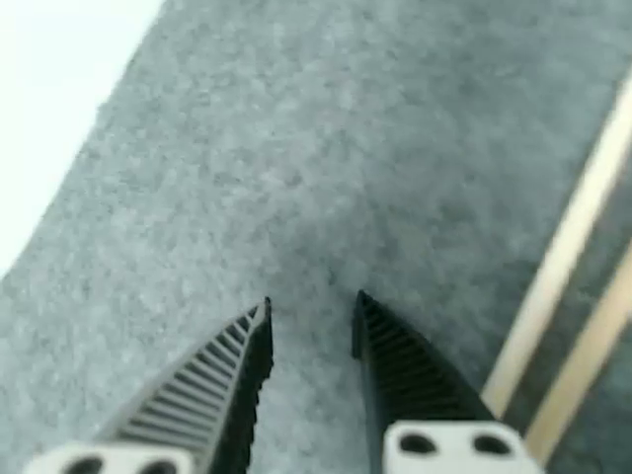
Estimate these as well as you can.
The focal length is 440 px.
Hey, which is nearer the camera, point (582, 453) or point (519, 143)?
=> Point (582, 453)
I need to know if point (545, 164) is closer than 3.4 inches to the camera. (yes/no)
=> No
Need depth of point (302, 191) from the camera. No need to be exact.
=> Around 6 inches
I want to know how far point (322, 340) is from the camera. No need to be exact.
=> Around 6 inches
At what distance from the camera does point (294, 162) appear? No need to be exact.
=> Around 6 inches
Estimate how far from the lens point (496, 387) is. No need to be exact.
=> Around 5 inches
